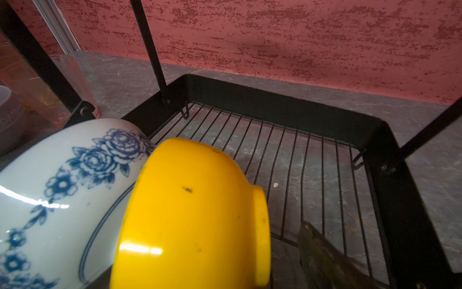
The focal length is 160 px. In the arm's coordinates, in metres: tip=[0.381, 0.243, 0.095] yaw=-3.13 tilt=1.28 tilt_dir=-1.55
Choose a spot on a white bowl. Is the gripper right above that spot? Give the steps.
White bowl: pixel (66, 185)
Where the gripper would land: (228, 267)
Gap right in the image ≈ -0.080 m
Gap up in the image ≈ 0.012 m
Image right, in the arm's axes = (cos(yaw), sin(yaw)) = (cos(-3.13), sin(-3.13)) = (-1.000, -0.012)
Image up, in the arm's axes = (-sin(yaw), cos(yaw)) = (0.012, -1.000)
Move = gap right * image right + gap up * image up = -0.080 * (-1.000, -0.012) + 0.012 * (0.012, -1.000) = (0.080, -0.011) m
Target = tip + move = (0.381, 0.243) + (0.080, -0.011) = (0.461, 0.232) m
Length of the move = sqrt(0.080^2 + (-0.011)^2) = 0.081 m
Lined up (within 0.02 m)? 0.081 >= 0.02, so no
